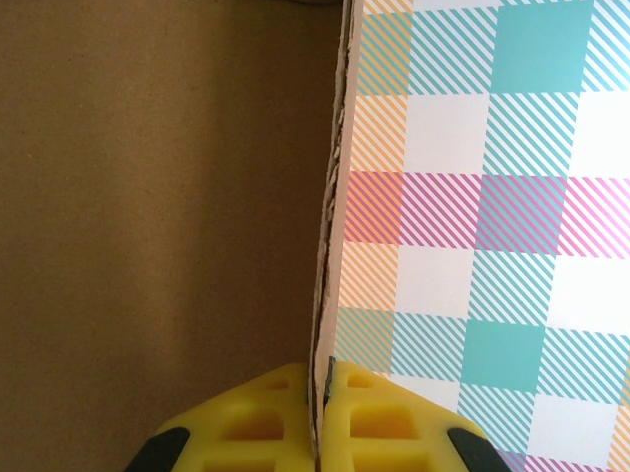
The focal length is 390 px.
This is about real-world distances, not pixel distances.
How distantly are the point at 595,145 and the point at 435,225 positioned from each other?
182 millimetres

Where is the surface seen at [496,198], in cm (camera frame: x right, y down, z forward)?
(20.6, -4.3, 44.8)

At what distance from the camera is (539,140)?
0.426m

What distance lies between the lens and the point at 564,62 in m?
0.407

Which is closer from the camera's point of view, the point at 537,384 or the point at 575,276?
the point at 575,276

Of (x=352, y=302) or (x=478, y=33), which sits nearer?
(x=478, y=33)

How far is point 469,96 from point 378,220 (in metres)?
0.171

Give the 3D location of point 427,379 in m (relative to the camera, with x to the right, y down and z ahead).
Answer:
(0.146, 0.186, 0.510)

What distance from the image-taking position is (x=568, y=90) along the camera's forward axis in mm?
411

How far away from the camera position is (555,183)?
16.95 inches

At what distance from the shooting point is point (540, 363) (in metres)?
0.472

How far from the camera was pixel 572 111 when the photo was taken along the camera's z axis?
414mm

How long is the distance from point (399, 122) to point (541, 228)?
200 mm

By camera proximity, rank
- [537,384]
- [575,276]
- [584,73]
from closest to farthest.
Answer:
[584,73], [575,276], [537,384]

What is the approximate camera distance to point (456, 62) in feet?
1.411

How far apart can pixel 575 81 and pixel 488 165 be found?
0.116m

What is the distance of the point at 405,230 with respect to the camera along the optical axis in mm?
478
